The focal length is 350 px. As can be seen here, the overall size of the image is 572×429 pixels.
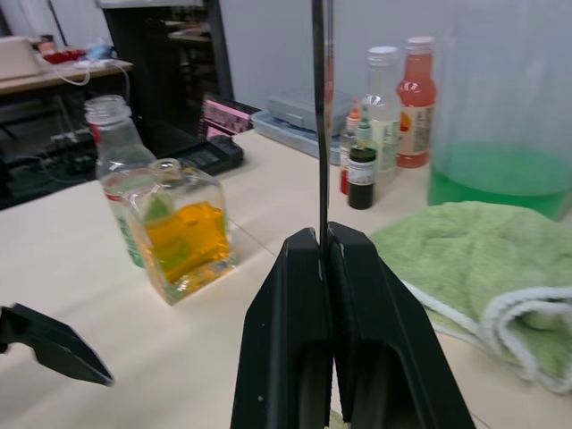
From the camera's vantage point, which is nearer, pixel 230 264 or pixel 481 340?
pixel 481 340

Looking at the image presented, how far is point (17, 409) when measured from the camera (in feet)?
0.937

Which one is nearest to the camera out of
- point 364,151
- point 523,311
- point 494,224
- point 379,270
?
point 379,270

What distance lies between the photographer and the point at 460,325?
1.070ft

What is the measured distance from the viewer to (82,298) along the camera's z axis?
0.386 metres

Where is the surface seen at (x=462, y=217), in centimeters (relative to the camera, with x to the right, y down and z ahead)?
(20.5, 0.6, 40.2)

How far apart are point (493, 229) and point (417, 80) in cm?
26.9

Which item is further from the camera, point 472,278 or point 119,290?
point 119,290

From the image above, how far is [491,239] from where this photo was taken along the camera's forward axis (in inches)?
13.96

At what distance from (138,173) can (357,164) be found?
28.1cm

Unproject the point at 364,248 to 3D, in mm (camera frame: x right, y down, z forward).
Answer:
(17, 8, 78)

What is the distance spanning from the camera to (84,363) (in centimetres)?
20.4

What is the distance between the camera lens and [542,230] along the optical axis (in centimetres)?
36.7

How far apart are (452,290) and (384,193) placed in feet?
0.779

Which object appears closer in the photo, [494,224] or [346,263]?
[346,263]

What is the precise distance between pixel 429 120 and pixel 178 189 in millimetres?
430

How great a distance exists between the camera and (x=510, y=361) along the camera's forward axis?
0.928 feet

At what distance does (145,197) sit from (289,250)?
0.287 m

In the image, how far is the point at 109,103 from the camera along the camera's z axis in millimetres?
338

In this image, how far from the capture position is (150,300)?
0.382m

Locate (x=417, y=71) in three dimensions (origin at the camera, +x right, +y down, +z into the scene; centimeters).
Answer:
(19.9, -21.4, 52.3)

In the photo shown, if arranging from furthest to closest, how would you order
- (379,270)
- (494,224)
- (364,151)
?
1. (364,151)
2. (494,224)
3. (379,270)

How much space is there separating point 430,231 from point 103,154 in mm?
365
